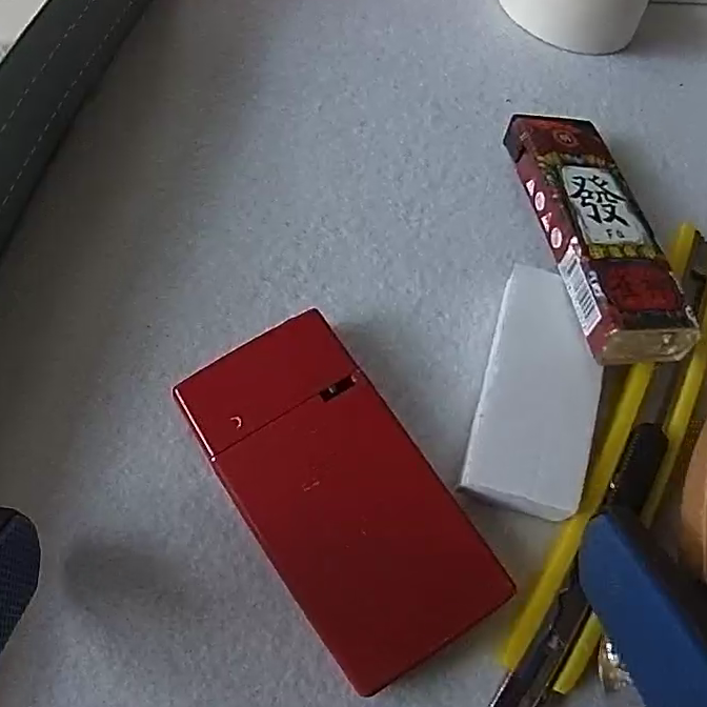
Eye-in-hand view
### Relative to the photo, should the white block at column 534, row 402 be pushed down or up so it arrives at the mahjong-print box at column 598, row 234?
up

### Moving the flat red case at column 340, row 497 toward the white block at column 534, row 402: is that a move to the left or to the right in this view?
right

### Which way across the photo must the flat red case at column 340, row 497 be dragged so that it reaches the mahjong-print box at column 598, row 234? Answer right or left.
right

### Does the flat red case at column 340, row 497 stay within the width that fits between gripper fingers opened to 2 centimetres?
no

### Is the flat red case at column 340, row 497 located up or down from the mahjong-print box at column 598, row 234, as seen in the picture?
down

